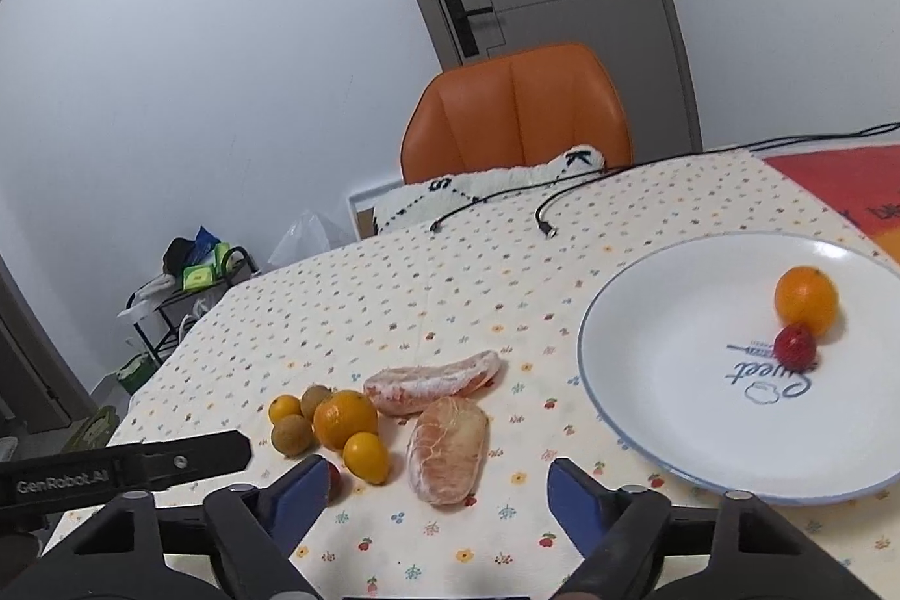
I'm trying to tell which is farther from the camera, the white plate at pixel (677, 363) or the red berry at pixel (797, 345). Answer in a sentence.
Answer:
Of the white plate at pixel (677, 363) and the red berry at pixel (797, 345), the more distant from the viewpoint is the white plate.
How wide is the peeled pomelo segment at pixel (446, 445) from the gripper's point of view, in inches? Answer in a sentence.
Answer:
The span of the peeled pomelo segment at pixel (446, 445) from edge to edge is 1.5in.
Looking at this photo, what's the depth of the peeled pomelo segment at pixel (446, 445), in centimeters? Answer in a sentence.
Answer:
The range from the camera to the peeled pomelo segment at pixel (446, 445) is 24.2cm.
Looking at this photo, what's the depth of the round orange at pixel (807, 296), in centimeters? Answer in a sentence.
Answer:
The distance between the lens and the round orange at pixel (807, 296) is 20.4cm.
